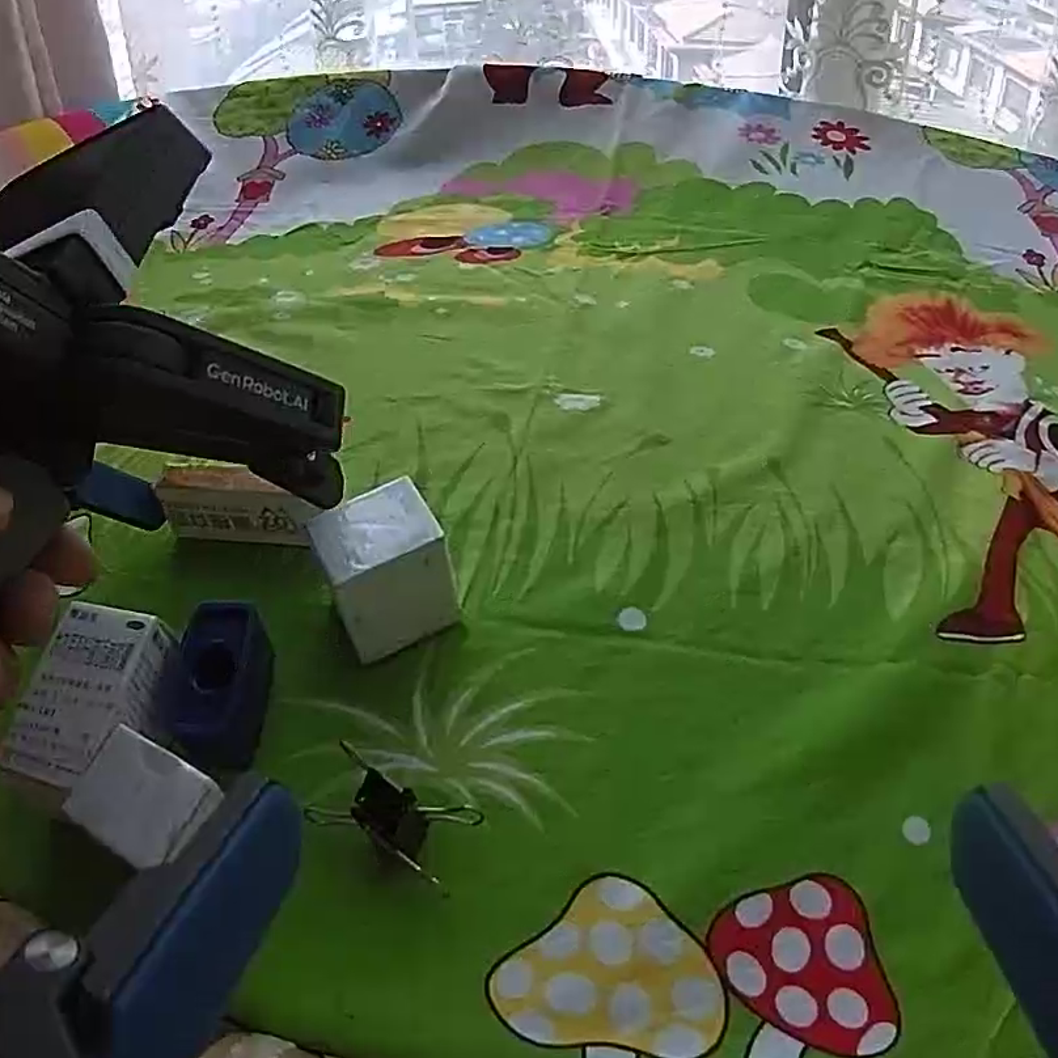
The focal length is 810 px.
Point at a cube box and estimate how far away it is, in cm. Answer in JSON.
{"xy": [390, 584], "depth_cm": 24.7}
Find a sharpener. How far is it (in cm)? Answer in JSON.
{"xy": [214, 676], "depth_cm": 24.0}
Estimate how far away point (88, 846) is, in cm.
21.1
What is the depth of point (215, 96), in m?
0.564
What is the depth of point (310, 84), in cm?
56.4
